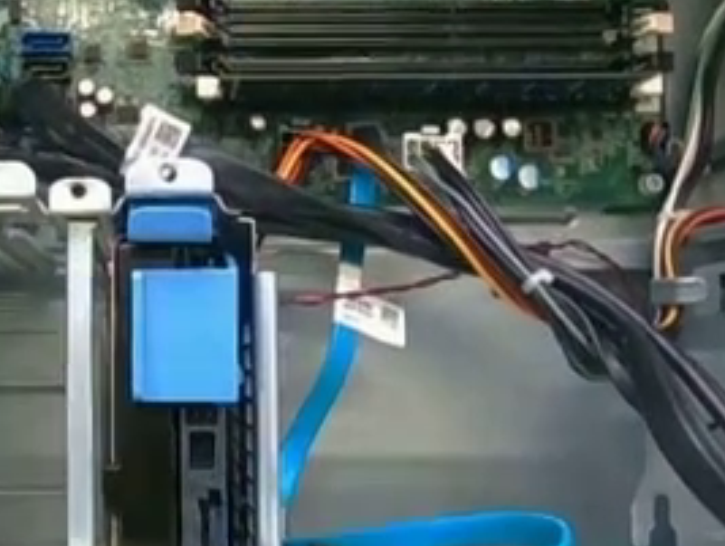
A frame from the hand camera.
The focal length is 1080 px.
camera-to-pixel <156, 286> distance (mm)	212
point-to-point distance pixel <156, 286>–pixel <340, 42> (mm)	169
pixel <710, 444> to the disk at <188, 327> dist (mm)	134
pixel <590, 17> or the disk at <188, 327> in front	disk at <188, 327>
measured distance pixel <590, 17> to pixel <145, 520> (mm)	244
